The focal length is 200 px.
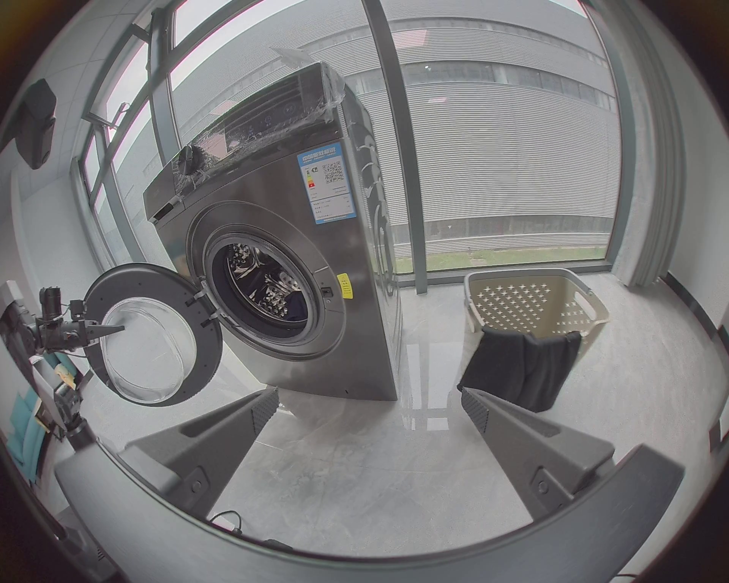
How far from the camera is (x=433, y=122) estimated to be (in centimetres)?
72.1

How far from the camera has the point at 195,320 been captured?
443 mm

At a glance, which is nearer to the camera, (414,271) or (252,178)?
(252,178)

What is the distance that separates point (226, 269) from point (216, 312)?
13.3 cm

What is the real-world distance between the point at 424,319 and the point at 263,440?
849 mm

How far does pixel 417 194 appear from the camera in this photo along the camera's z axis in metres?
0.808

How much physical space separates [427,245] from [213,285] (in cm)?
102.9

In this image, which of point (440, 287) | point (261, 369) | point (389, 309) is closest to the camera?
point (389, 309)

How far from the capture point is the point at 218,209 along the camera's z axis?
1.031 ft

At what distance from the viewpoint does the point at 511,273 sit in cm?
51.0

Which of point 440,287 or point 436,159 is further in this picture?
point 440,287

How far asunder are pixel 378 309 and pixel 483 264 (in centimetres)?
101.8

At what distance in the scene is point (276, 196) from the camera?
0.924ft

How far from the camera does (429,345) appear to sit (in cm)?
78.8

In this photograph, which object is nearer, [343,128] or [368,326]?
[343,128]

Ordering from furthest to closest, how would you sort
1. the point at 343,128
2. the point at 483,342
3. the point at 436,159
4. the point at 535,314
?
the point at 436,159, the point at 535,314, the point at 483,342, the point at 343,128

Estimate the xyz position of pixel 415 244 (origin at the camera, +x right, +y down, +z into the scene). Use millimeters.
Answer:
(245, -229, 944)

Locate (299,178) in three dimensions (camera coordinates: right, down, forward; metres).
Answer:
(-0.098, -0.167, 0.260)

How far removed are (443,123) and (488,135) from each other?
0.231m

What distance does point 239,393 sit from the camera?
0.731 meters

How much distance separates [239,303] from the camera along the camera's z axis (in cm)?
53.4

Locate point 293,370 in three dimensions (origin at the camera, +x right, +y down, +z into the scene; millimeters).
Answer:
(-234, 259, 594)

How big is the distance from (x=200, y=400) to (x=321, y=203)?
3.566 feet
